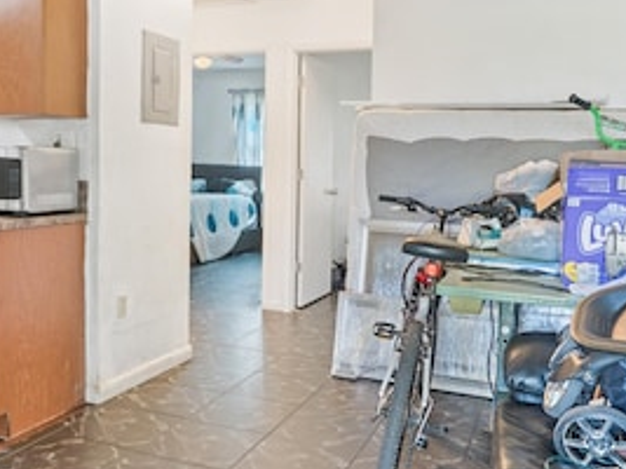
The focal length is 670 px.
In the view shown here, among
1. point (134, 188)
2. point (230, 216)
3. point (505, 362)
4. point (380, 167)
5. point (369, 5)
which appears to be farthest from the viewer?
point (230, 216)

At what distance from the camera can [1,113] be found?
2987mm

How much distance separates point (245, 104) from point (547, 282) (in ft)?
23.8

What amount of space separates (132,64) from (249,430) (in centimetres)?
184

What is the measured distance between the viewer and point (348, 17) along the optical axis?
16.2 feet

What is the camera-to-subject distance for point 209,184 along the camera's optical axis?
8.80 metres

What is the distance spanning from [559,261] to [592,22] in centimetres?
218

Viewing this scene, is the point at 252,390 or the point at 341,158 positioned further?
the point at 341,158

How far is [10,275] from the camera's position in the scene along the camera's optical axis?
2791mm

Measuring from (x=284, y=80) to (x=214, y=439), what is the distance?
3.06 m

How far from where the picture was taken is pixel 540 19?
3.98 metres

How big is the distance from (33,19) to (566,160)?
226 centimetres

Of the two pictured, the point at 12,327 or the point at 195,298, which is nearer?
the point at 12,327

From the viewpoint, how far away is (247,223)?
802 centimetres

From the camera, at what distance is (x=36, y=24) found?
2835 millimetres

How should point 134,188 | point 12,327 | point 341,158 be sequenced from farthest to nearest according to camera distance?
point 341,158, point 134,188, point 12,327

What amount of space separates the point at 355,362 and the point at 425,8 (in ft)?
7.28

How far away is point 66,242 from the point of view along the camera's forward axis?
310 centimetres

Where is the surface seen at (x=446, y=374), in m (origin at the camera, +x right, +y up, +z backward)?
(0.70, -0.73, -3.69)

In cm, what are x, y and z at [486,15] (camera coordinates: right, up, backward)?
(106, 135, -408)

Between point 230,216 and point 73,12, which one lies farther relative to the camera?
point 230,216

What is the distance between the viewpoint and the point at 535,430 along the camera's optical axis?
194 centimetres

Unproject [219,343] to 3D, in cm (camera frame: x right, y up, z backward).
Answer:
(-61, -68, -434)
